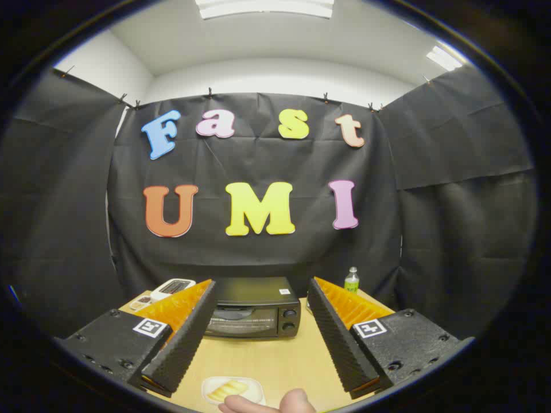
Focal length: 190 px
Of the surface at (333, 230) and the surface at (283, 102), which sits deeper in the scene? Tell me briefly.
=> It would be the surface at (283, 102).
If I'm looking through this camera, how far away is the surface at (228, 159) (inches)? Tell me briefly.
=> Approximately 41 in.
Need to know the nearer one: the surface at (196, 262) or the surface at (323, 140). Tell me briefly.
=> The closer one is the surface at (196, 262).
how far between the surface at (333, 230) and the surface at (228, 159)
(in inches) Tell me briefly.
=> approx 29 in
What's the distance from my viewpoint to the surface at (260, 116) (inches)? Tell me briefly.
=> About 44 in.
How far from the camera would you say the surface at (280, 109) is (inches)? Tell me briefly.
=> About 46 in from the camera.
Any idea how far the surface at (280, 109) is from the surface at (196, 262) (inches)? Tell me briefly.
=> Straight line: 49 in.
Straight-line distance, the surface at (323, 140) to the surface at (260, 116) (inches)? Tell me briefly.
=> It's about 18 in.
